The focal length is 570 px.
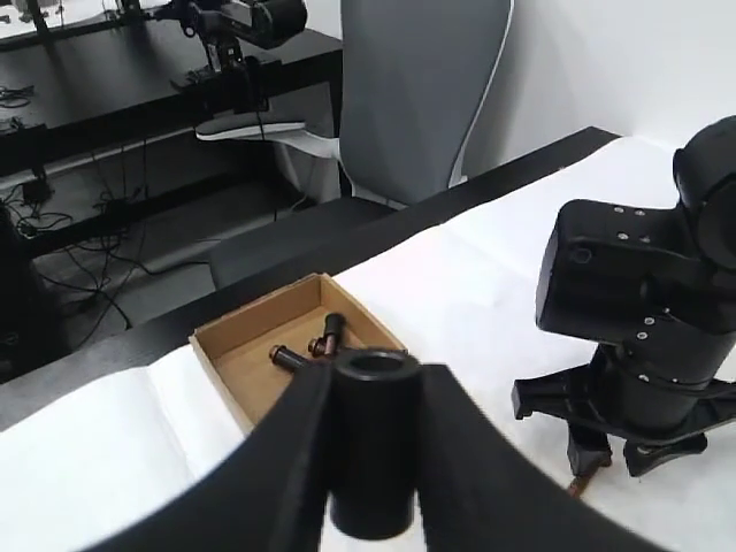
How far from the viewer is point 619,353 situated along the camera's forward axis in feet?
1.12

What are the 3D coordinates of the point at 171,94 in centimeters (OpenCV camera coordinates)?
(-43.5, -34.6, 126.1)

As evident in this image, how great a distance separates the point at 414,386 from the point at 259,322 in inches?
19.67

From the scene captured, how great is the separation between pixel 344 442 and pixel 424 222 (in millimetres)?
656

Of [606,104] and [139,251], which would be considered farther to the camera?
[139,251]

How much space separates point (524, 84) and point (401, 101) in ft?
0.79

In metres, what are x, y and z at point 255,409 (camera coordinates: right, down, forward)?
(-0.102, 0.143, 0.513)

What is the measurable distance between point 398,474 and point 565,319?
0.23 metres

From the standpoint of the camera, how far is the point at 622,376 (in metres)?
0.34

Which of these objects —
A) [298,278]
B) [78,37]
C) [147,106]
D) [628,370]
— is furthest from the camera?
[78,37]

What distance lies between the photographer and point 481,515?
0.07 metres

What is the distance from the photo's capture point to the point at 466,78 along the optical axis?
992mm

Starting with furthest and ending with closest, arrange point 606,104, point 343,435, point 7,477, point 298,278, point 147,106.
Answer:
point 147,106 > point 606,104 > point 298,278 > point 7,477 > point 343,435

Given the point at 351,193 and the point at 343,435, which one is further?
the point at 351,193

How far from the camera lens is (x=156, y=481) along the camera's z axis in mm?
464

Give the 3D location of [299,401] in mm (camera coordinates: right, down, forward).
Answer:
(-12, 25, 96)

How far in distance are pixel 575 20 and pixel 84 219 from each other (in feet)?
6.19

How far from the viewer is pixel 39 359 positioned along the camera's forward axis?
1.58 meters

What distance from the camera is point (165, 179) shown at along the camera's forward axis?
236.3 centimetres

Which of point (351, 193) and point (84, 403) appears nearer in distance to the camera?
point (84, 403)

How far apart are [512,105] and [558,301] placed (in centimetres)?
86.4

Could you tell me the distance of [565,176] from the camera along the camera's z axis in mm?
813

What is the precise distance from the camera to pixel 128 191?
2.35 meters
